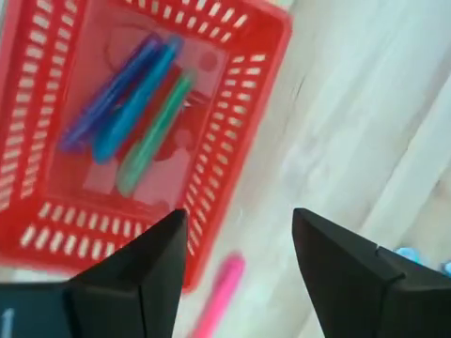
As seen in the frame, on which horizontal side of the fingertips is the red basket seen at 50,221?
[A] right
[B] left
[B] left
Should the green marker seen at 147,146 go down or up in the frame in order to reach the pink marker seen at 229,275?
[A] up
[B] down
[B] down
Is the blue marker seen at 111,137 located up or down from the red basket seen at 50,221, as seen in the picture?
[A] up
[B] down
[A] up
So in this frame, is the blue marker seen at 111,137 off to the right or the left of the gripper?
[A] left
[B] right
[A] left
Relative to the red basket seen at 50,221, is the green marker seen at 147,146 on the left or the right in the image?
[A] left
[B] right
[B] right
Moving the green marker seen at 147,146 horizontally to reach the pink marker seen at 229,275: right or left?
[A] left
[B] right
[B] right
